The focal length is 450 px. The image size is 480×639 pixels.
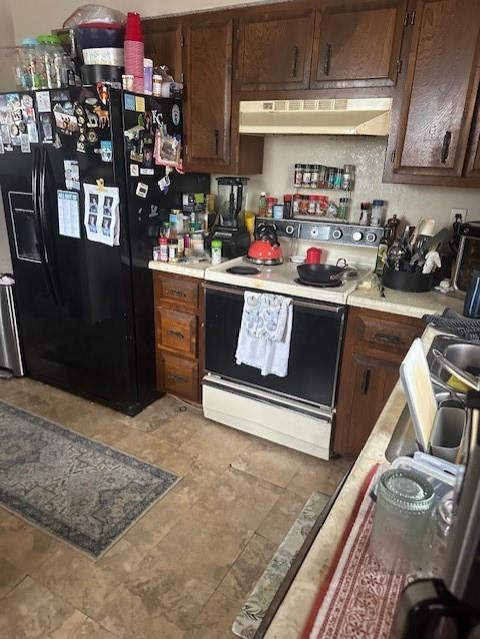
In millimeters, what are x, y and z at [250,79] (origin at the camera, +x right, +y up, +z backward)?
(54, 1229, -2316)

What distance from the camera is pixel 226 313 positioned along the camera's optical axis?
245 centimetres

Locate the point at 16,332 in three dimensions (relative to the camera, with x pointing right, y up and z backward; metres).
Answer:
(-1.53, -0.09, -3.10)

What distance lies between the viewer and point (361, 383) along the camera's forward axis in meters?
2.23

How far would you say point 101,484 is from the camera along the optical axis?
2.21 meters

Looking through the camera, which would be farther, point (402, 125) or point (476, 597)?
point (402, 125)

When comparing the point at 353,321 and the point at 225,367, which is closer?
the point at 353,321

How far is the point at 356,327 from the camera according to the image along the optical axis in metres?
2.16

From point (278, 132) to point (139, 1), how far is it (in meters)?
1.18

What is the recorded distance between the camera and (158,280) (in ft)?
8.81

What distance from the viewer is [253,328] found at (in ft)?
7.68

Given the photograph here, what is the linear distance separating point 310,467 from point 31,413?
171 centimetres

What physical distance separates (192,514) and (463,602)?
5.78ft

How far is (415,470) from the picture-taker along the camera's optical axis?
2.81 feet

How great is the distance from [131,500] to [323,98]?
212 centimetres

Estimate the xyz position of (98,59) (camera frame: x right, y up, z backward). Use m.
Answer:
(-0.72, 1.32, -2.29)

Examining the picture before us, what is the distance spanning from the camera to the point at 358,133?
2.15m

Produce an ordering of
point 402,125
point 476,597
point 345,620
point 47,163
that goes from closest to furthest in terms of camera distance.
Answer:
point 476,597 < point 345,620 < point 402,125 < point 47,163

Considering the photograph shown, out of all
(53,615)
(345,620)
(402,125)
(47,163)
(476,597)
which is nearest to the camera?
(476,597)

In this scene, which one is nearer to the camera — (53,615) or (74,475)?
(53,615)

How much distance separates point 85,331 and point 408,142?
2052 mm

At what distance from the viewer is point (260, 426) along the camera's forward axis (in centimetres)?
255

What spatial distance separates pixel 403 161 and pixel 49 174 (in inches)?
73.7
